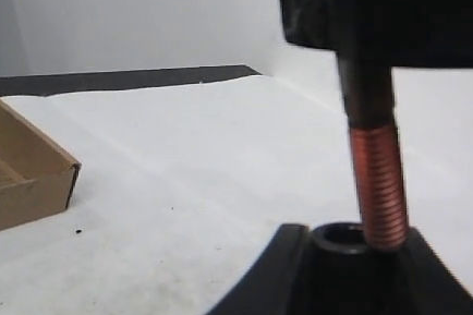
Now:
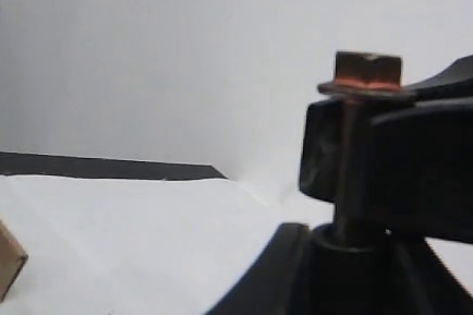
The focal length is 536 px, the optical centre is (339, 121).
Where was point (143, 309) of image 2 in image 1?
[203, 201]
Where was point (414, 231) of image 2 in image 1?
on the gripper
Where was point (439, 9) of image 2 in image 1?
out of view
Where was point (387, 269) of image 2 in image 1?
on the gripper
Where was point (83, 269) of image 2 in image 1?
[138, 172]
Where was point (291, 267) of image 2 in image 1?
on the gripper
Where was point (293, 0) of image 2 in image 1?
out of view
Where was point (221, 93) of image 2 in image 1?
out of view
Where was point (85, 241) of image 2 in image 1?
[135, 147]
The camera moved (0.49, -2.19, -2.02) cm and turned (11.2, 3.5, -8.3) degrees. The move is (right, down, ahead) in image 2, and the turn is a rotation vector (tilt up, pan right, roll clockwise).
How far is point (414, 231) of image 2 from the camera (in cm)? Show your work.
Same point in image 1: it moves with the camera, so can't triangulate
Estimated depth ≈ 10.7 cm
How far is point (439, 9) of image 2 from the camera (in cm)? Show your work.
Same point in image 1: out of view, so can't triangulate
Estimated depth ≈ 70.4 cm
